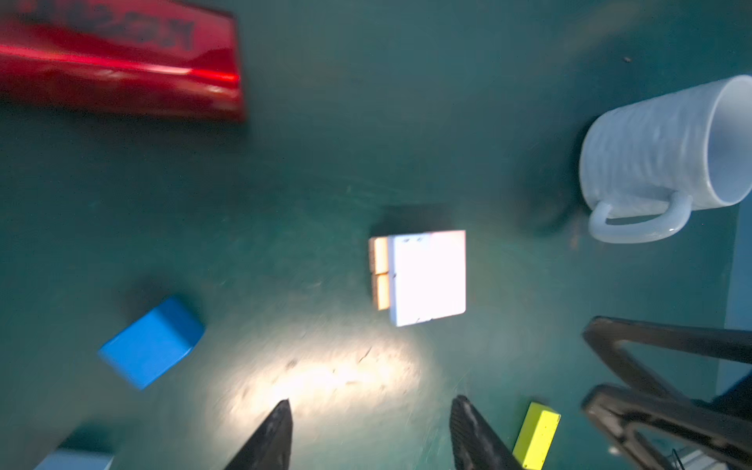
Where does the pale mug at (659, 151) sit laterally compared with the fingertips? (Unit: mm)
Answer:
It comes to 233 mm right.
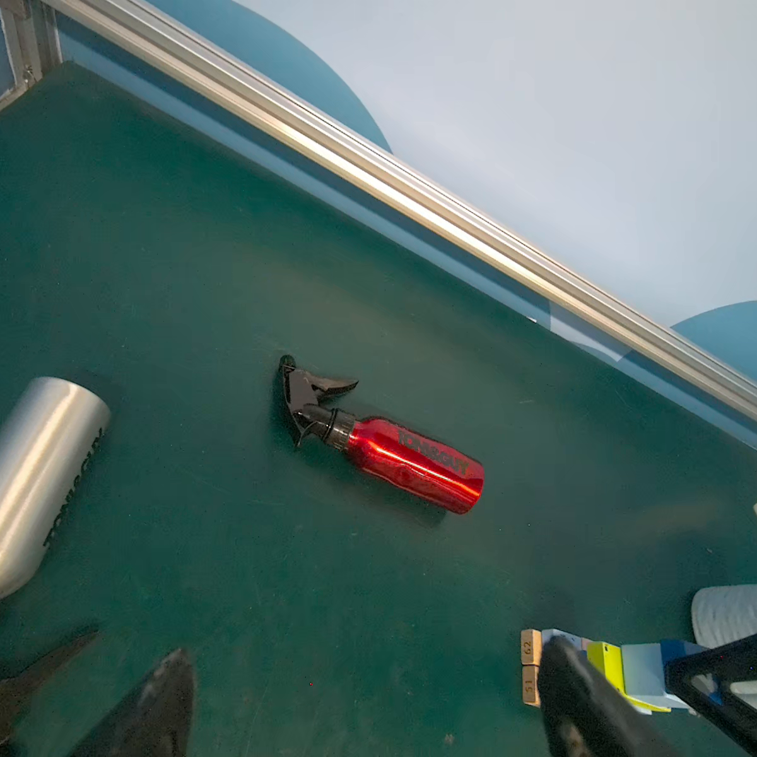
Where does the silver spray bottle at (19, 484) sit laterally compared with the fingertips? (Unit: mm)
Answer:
It comes to 178 mm left.
